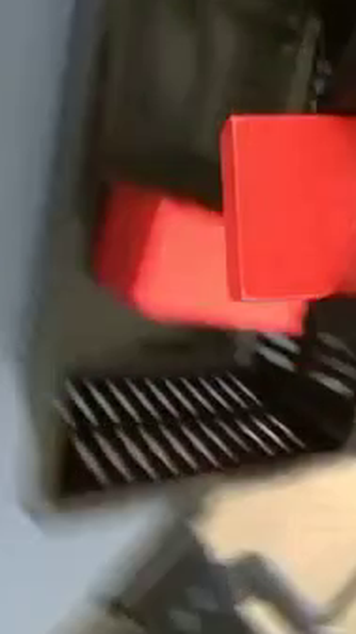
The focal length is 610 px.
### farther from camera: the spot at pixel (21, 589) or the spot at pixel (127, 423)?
The spot at pixel (21, 589).

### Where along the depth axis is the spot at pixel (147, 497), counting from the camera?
0.160m.

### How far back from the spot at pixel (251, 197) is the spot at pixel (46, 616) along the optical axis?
0.147m.

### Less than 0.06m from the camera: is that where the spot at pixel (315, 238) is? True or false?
False.

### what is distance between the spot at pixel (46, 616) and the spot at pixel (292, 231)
0.199m.

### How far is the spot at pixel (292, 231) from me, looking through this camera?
0.089m.

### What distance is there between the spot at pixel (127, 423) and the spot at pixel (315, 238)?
0.105m.

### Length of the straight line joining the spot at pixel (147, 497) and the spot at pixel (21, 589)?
0.093m.

